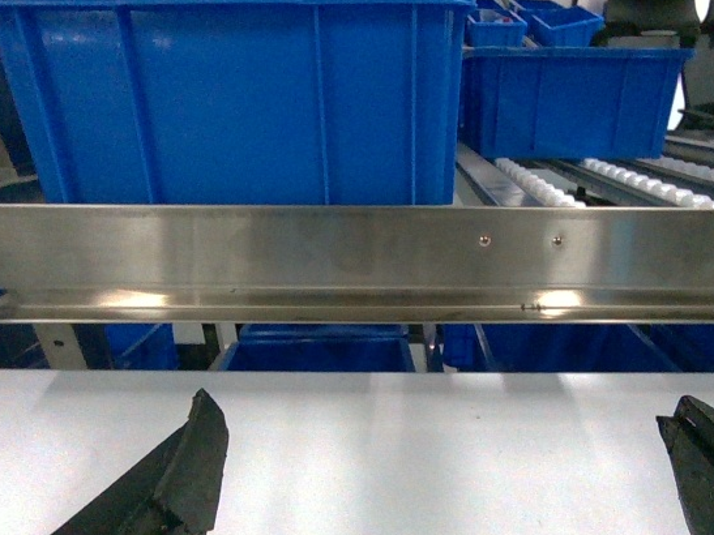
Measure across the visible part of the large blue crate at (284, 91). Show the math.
True span ≈ 32.6 cm
Opposite edges: (12, 91), (458, 91)
Span in the image = 458 - 12 = 446 px
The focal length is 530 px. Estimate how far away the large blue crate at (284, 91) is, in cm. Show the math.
Depth = focal length · true span / span in the image = 530 · 32.6 / 446 = 38.7 cm
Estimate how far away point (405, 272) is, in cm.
42.3
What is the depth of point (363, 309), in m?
0.443
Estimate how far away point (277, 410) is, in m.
0.474
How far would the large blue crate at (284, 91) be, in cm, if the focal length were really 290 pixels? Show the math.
Depth = focal length · true span / span in the image = 290 · 32.6 / 446 = 21.2 cm
